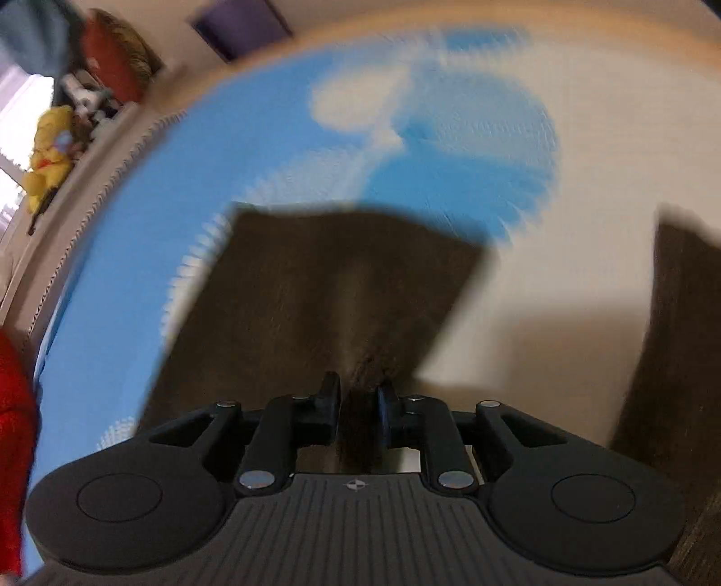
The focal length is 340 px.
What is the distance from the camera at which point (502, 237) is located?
17.7 cm

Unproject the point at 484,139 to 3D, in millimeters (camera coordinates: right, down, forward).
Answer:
(91, -120, 212)

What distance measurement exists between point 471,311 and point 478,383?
0.126ft

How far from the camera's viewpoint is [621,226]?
0.476 ft

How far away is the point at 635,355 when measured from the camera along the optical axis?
0.120m

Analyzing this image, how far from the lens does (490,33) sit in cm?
25.2

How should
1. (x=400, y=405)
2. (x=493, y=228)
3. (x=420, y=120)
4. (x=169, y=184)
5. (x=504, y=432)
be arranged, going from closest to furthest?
(x=504, y=432)
(x=400, y=405)
(x=493, y=228)
(x=420, y=120)
(x=169, y=184)

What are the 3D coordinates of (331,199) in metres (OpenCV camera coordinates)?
(-0.021, -0.080, 0.250)

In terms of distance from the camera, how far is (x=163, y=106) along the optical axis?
0.765 meters

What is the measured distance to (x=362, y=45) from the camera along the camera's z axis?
34.6 cm

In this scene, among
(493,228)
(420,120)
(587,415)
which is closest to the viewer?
(587,415)

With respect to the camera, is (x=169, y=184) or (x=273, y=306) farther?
(x=169, y=184)

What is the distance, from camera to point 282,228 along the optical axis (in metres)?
0.243

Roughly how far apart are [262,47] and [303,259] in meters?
0.882

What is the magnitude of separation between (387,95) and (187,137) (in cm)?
42.1

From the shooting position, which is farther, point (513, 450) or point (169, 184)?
point (169, 184)

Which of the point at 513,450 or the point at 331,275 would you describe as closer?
the point at 513,450

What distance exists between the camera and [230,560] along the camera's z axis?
0.036 metres

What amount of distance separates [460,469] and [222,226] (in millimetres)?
307

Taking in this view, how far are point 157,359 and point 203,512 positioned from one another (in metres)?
0.274

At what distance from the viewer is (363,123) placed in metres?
0.278

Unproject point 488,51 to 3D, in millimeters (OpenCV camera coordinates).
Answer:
(130, -255, 249)

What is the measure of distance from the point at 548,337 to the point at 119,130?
1.159 meters
